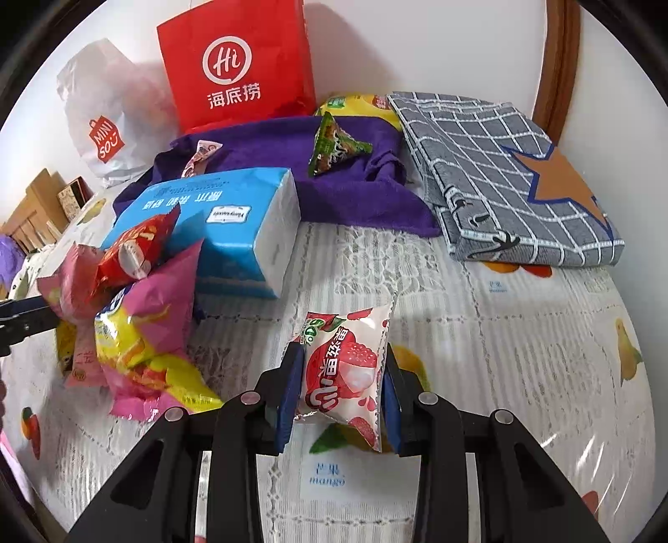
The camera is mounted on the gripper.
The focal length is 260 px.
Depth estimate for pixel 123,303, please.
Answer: I'd say 9.0 centimeters.
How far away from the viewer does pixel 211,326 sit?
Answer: It's 16.0 centimeters away.
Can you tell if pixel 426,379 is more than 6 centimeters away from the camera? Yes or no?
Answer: Yes
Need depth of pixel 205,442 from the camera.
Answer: It's roughly 6.2 centimeters from the lens.
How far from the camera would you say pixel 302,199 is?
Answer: I'd estimate 20.3 centimeters.
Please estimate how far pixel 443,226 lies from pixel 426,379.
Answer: I get 12.7 centimeters.
